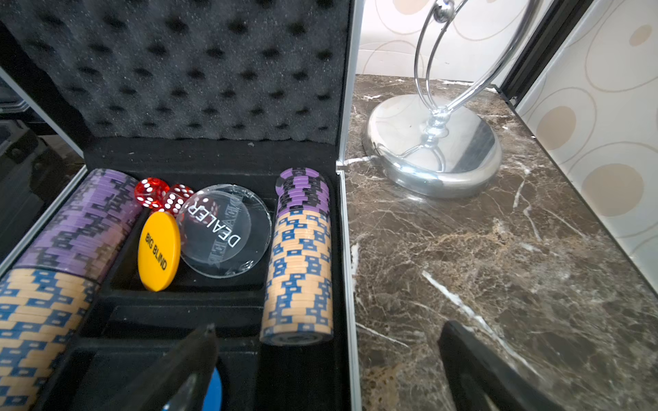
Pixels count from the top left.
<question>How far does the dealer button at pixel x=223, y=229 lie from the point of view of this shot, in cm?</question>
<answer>approximately 17 centimetres</answer>
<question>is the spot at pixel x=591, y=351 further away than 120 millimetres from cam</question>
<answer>yes</answer>
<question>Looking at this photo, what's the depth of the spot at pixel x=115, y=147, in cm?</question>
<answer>approximately 18 centimetres</answer>
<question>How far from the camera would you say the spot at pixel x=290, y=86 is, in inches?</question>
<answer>approximately 6 inches</answer>
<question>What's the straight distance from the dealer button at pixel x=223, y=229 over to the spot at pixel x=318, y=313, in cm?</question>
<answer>approximately 9 centimetres</answer>
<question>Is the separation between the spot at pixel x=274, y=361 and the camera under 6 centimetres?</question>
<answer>no</answer>
